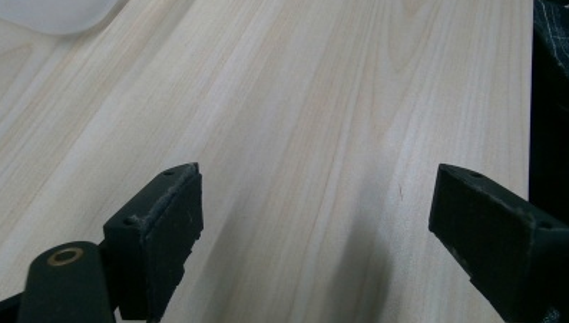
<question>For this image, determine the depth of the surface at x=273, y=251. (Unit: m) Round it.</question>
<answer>It's roughly 0.12 m from the lens.</answer>
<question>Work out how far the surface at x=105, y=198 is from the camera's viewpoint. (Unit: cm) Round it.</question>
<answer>The surface at x=105, y=198 sits about 12 cm away.</answer>
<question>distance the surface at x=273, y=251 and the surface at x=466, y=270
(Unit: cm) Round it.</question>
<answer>Estimated: 7 cm.</answer>
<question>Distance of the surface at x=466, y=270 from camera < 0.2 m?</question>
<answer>Yes</answer>
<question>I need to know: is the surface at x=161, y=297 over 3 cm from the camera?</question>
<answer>Yes</answer>
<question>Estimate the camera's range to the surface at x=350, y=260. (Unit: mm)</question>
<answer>Looks like 120 mm.</answer>
